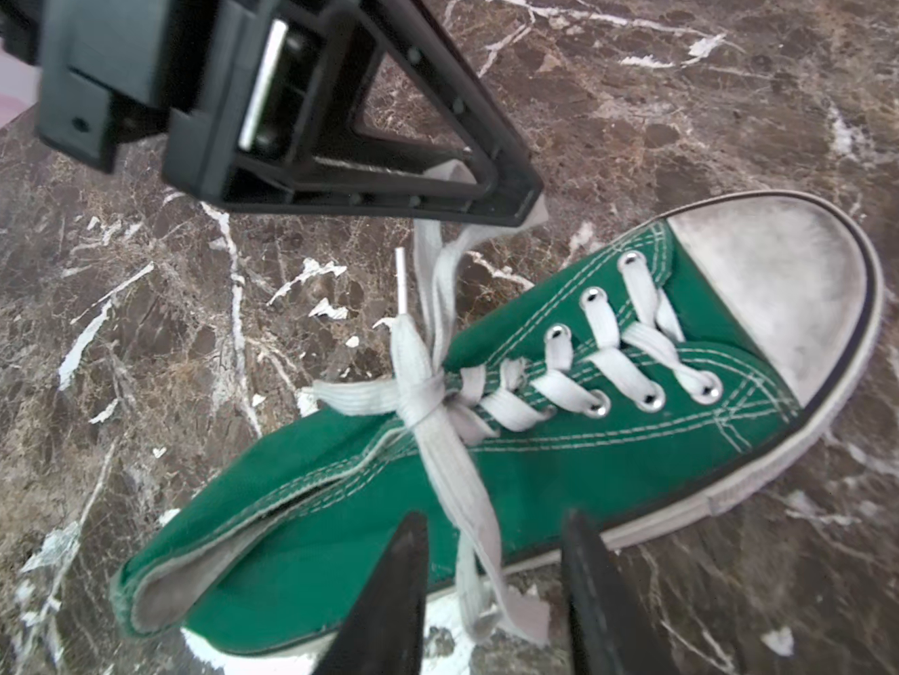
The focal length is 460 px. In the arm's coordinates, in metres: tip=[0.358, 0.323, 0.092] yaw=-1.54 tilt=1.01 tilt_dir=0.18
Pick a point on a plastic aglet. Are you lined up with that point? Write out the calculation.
Plastic aglet: at (401, 277)
Spot straight below the gripper: (530, 544)
Error right in the picture ≈ -0.065 m
Error up in the picture ≈ 0.112 m
Picture right, in the arm's axes = (cos(yaw), sin(yaw)) = (cos(-1.54), sin(-1.54)) = (0.031, -1.000)
Picture up, in the arm's axes = (-sin(yaw), cos(yaw)) = (1.000, 0.031)
Move = error right * picture right + error up * picture up = -0.065 * (0.031, -1.000) + 0.112 * (1.000, 0.031) = (0.110, 0.068) m
Goal = tip + move = (0.358, 0.323) + (0.110, 0.068) = (0.468, 0.391) m
Length of the move = sqrt(0.110^2 + 0.068^2) = 0.129 m
Lined up (within 0.02 m)? 0.129 >= 0.02, so no
